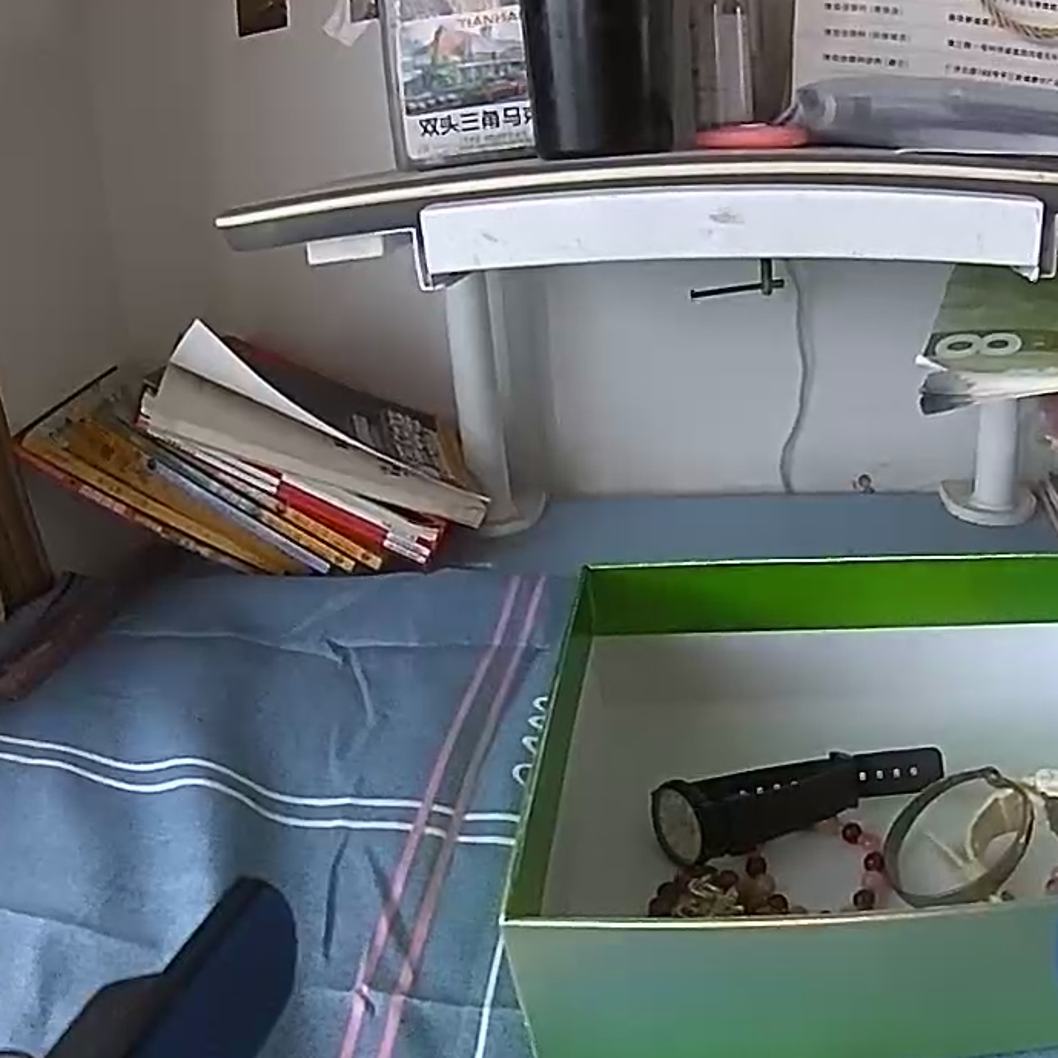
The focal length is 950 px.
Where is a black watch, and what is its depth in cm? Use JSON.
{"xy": [763, 799], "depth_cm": 33.7}
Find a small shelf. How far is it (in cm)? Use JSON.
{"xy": [734, 200], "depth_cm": 32.9}
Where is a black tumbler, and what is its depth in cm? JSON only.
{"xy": [593, 0], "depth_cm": 34.8}
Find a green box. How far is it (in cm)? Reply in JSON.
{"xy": [797, 994], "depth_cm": 24.0}
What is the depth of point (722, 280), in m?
0.610
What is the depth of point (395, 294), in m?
0.627
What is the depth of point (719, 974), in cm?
23.6
